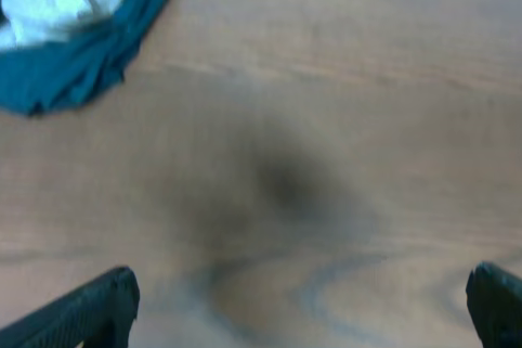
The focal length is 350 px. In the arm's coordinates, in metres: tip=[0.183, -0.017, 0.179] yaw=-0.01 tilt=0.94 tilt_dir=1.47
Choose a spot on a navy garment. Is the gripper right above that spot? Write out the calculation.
Navy garment: at (33, 81)
Going straight down, the gripper lands at: (268, 320)
Offset right in the picture ≈ -0.209 m
Offset up in the picture ≈ 0.177 m
Picture right, in the arm's axes = (cos(yaw), sin(yaw)) = (cos(-0.01), sin(-0.01)) = (1.000, -0.010)
Picture up, in the arm's axes = (-sin(yaw), cos(yaw)) = (0.010, 1.000)
Move = offset right × picture right + offset up × picture up = -0.209 × (1.000, -0.010) + 0.177 × (0.010, 1.000) = (-0.207, 0.179) m
Target = tip + move = (0.183, -0.017) + (-0.207, 0.179) = (-0.024, 0.162) m
Length of the move = √((-0.207)² + 0.179²) = 0.274 m
Lined up (within 0.02 m)? 0.274 ≥ 0.02, so no
